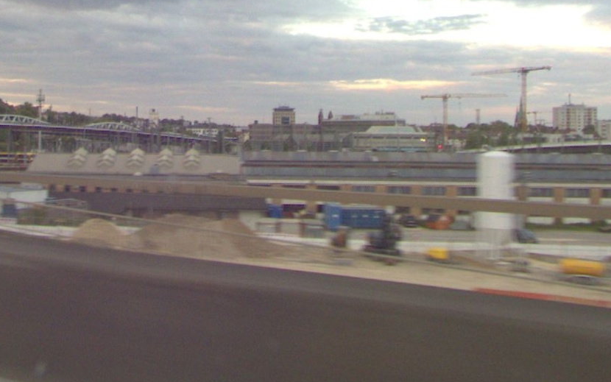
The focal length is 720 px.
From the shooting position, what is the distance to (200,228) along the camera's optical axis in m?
63.3

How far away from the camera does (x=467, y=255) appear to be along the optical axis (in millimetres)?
66457

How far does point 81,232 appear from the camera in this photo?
21.6m

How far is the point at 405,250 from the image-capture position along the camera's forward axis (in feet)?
251

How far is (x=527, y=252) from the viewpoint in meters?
77.5

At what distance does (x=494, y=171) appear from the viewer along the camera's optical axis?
213 ft

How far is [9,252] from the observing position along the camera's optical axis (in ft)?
61.9

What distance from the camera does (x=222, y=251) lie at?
203 feet

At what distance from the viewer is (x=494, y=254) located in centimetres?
6887

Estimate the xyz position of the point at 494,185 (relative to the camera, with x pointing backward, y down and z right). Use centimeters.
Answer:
(-6492, -68, 1497)
